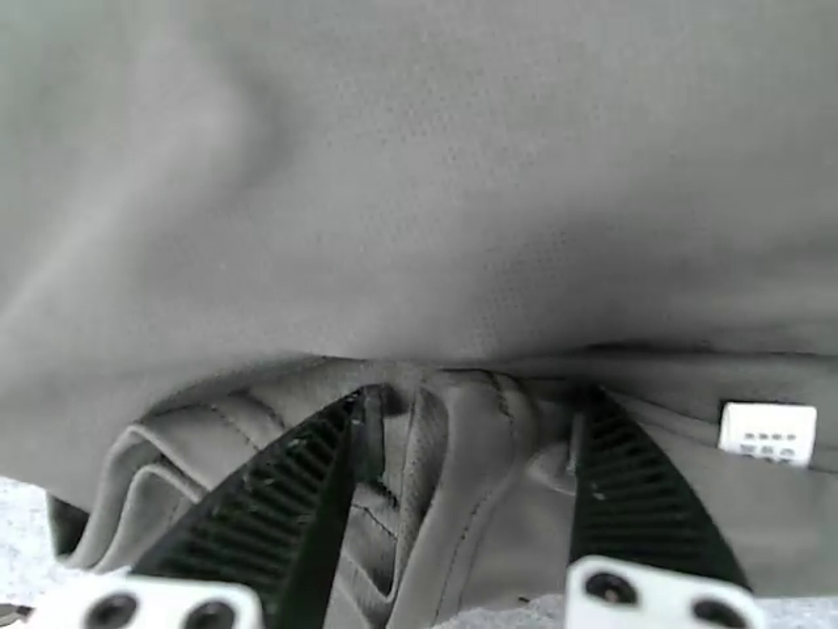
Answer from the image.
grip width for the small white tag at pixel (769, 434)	23 mm.
